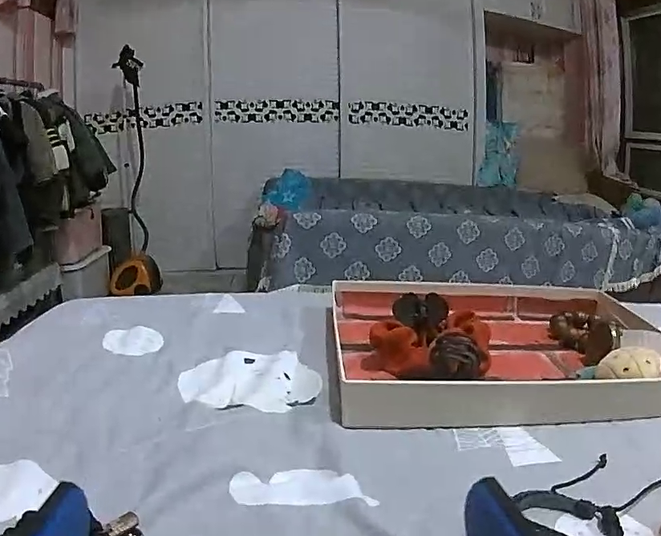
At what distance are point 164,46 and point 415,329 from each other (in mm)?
3489

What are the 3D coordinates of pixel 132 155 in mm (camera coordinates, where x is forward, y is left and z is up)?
(3324, 1400, 852)

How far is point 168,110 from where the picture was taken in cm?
330.8

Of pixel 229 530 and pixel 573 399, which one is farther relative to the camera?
pixel 573 399

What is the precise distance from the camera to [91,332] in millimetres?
440

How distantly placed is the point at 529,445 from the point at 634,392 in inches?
4.06

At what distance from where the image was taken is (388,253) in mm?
1599

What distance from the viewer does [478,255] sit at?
1632mm

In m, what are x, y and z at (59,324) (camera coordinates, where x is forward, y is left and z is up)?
(0.460, 0.282, -0.052)

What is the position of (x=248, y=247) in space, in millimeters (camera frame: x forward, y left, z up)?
(3568, 594, 157)

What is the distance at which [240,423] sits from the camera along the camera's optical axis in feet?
1.009

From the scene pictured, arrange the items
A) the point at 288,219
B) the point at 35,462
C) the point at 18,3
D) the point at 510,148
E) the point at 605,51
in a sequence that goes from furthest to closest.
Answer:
the point at 510,148
the point at 605,51
the point at 18,3
the point at 288,219
the point at 35,462

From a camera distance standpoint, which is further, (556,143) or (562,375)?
(556,143)

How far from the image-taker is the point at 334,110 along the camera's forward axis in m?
3.433

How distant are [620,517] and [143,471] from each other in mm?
275

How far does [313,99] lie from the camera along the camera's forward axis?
3.399m

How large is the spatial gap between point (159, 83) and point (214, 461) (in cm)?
352.2

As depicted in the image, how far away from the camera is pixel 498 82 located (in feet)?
11.634

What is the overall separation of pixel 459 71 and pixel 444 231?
234.5cm

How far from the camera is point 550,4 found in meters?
3.303

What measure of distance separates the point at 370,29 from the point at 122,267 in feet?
7.903

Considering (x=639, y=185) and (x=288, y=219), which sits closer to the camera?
(x=288, y=219)

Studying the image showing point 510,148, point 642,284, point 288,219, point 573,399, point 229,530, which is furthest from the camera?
point 510,148
